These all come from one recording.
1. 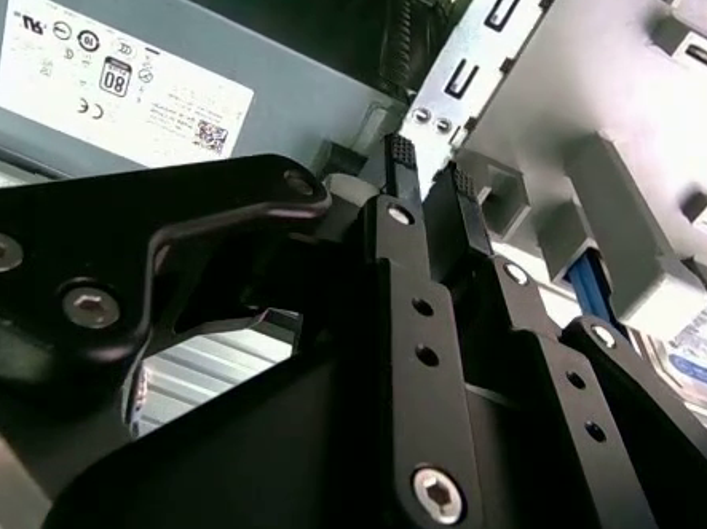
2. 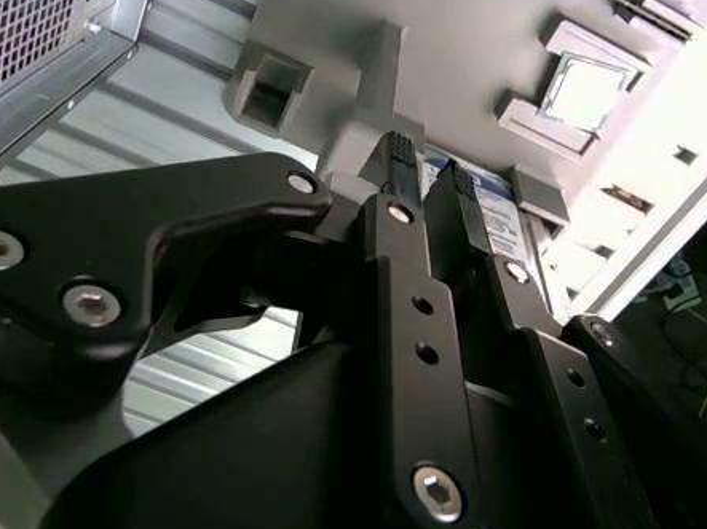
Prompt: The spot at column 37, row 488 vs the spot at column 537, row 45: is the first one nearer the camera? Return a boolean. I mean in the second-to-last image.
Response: true

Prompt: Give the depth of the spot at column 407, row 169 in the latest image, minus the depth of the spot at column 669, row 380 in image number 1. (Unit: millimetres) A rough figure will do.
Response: -152 millimeters

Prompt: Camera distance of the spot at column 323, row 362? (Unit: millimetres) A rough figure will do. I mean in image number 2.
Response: 86 millimeters

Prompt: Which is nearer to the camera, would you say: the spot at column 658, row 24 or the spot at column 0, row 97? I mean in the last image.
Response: the spot at column 0, row 97

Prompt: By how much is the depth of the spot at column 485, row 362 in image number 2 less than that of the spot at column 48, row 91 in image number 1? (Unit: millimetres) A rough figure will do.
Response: 96 millimeters

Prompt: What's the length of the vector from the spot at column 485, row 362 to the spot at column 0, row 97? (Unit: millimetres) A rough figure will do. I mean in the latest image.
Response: 231 millimeters

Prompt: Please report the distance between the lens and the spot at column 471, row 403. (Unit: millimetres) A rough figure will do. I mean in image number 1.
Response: 90 millimeters

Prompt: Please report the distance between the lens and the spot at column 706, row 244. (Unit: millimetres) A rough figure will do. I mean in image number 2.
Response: 1310 millimeters

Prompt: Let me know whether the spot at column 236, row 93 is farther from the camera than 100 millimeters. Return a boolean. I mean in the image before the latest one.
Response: true

